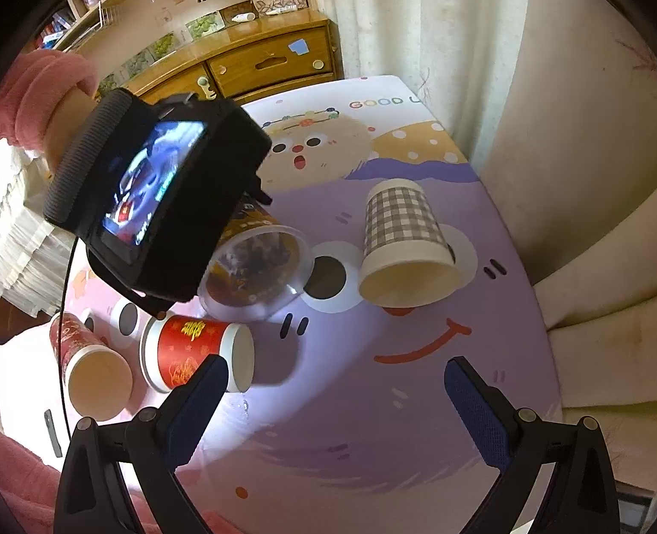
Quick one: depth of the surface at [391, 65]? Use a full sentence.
From where the picture was taken, the surface at [391, 65] is about 0.40 m away.
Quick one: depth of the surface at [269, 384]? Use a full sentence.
From where the picture was taken, the surface at [269, 384] is about 0.22 m away.
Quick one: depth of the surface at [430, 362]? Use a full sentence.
From where the picture was taken, the surface at [430, 362] is about 0.20 m away.
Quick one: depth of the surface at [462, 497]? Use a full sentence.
From where the picture was taken, the surface at [462, 497] is about 0.14 m away.
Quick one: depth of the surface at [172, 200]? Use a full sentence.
From where the picture was taken, the surface at [172, 200] is about 0.07 m away.
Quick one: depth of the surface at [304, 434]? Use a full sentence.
From where the picture was taken, the surface at [304, 434] is about 0.19 m away.
